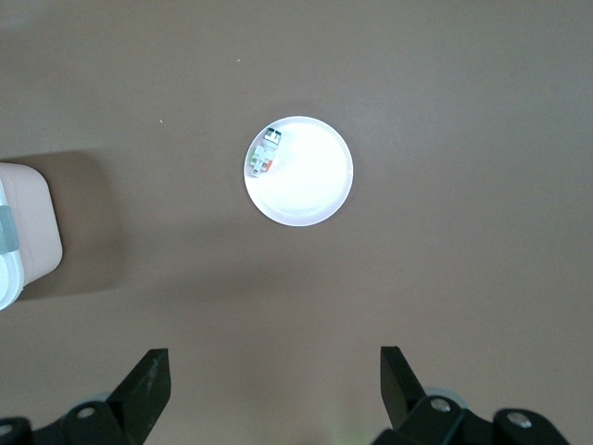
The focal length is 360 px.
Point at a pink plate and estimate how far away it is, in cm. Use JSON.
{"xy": [316, 196], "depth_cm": 62.4}
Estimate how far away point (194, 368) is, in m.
0.68
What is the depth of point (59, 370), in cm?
68.8
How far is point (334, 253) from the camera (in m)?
0.64
